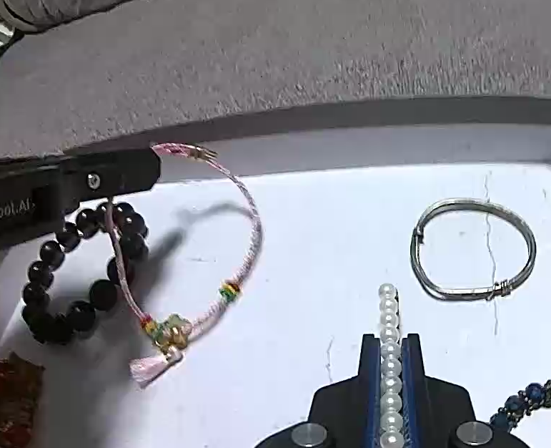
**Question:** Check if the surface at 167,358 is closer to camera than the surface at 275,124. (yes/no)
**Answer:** Yes.

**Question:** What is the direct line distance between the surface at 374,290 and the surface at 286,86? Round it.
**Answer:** Roughly 18cm.

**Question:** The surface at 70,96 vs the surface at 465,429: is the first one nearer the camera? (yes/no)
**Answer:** No.

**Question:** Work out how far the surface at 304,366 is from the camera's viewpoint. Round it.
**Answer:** Roughly 15cm.

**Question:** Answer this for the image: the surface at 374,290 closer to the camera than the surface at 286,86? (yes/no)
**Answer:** Yes.

